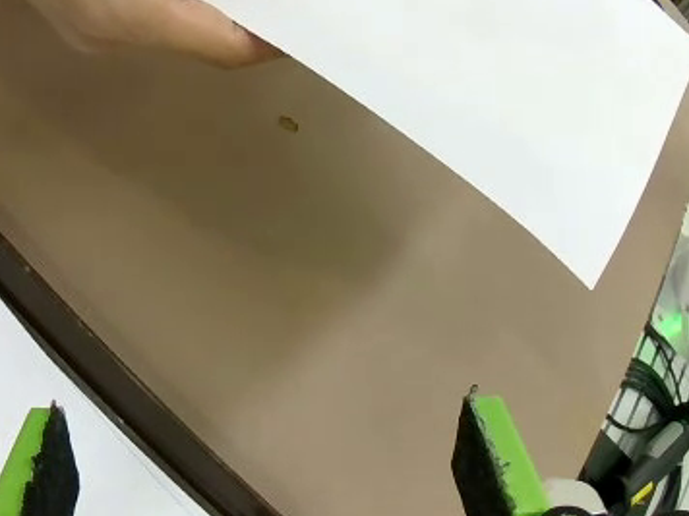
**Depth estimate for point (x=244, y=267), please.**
17.5 inches

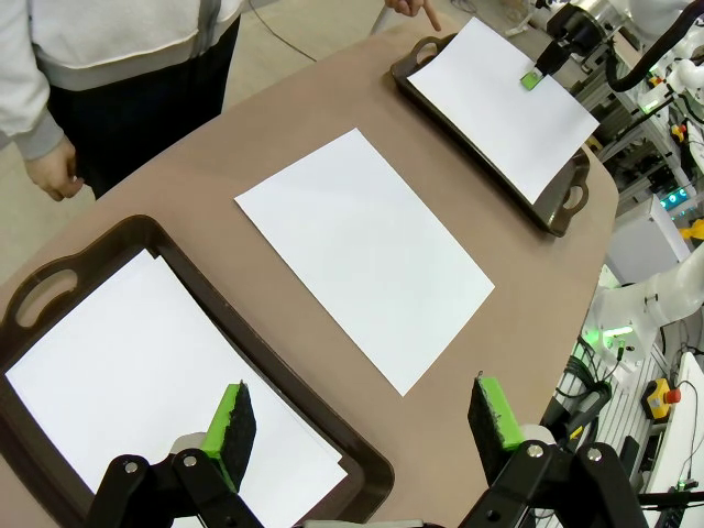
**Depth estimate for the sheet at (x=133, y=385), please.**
13.0 inches

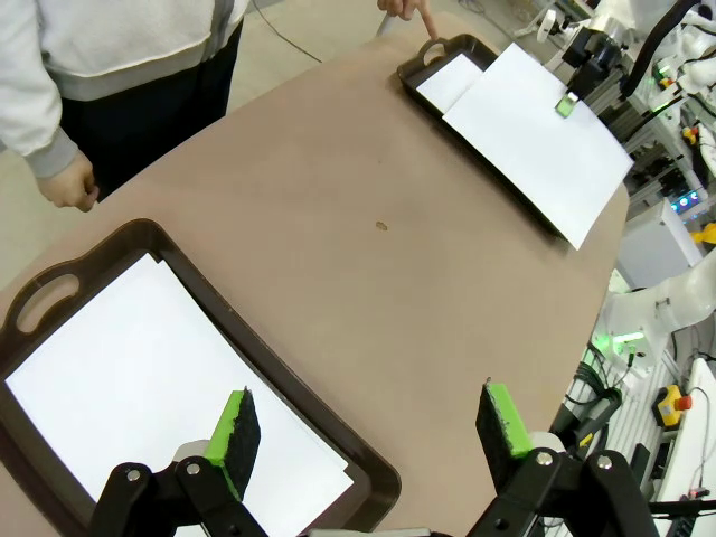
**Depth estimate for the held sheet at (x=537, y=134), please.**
22.4 inches

